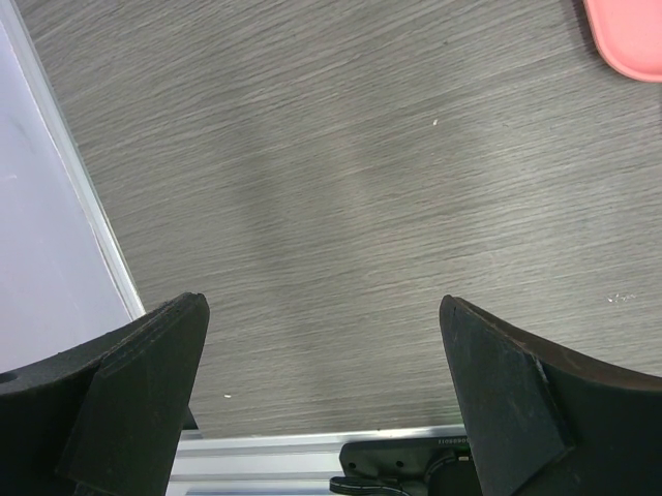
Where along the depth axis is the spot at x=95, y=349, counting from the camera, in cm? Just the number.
9.0

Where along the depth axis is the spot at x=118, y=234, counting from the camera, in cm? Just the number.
33.5

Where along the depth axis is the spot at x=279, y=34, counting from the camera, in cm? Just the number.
25.3

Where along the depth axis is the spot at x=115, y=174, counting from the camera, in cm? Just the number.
31.7

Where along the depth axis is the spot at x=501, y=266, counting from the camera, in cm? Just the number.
25.9

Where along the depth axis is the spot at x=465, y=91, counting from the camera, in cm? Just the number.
23.4

